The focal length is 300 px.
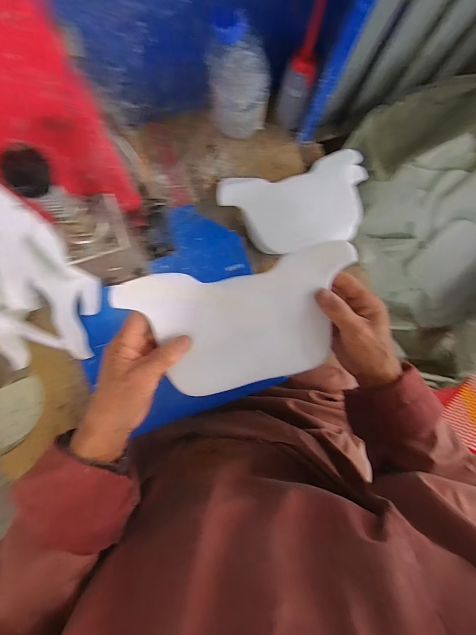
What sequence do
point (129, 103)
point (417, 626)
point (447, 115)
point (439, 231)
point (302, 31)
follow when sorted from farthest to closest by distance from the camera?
point (439, 231) > point (447, 115) > point (129, 103) > point (302, 31) > point (417, 626)

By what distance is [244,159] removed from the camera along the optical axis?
51.3cm

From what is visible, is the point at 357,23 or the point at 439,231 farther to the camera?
the point at 439,231

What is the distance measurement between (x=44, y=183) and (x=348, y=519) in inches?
12.88

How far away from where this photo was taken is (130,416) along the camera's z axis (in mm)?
286

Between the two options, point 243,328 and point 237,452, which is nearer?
point 243,328

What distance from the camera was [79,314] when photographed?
1.451ft

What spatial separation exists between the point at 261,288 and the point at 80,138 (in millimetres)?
220

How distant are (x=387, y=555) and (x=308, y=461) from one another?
0.656ft

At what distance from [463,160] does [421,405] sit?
29.84 inches

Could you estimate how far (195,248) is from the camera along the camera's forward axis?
0.485m

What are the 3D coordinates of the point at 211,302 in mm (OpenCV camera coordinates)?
(-29, -16, 325)

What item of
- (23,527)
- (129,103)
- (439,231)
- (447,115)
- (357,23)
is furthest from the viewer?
(439,231)

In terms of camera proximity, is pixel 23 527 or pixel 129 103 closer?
pixel 23 527

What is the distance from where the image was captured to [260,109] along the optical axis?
0.476 metres

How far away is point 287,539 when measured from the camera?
256mm

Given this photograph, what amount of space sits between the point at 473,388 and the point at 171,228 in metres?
1.318

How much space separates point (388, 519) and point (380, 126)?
2.442 ft

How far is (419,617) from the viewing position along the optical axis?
19.4 cm

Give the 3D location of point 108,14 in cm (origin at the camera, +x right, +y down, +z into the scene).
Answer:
(-15.1, -35.3, 34.7)

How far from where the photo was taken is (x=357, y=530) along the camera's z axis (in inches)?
9.88

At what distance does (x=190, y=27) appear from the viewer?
1.278 feet

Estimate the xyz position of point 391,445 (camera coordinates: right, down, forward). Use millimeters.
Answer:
(186, 156, 362)
